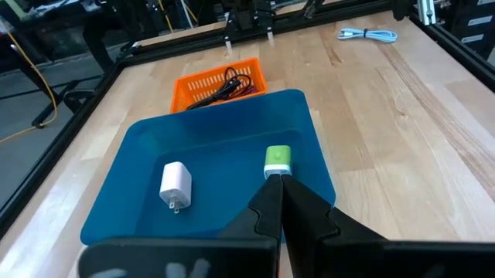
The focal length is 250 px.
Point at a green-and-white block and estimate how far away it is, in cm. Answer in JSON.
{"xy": [277, 159], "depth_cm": 30.1}
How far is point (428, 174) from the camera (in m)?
0.280
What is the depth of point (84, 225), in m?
0.253
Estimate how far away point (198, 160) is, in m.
0.378
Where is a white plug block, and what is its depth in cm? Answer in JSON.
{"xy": [175, 184], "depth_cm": 29.8}
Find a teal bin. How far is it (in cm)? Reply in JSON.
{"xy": [224, 147], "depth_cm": 38.5}
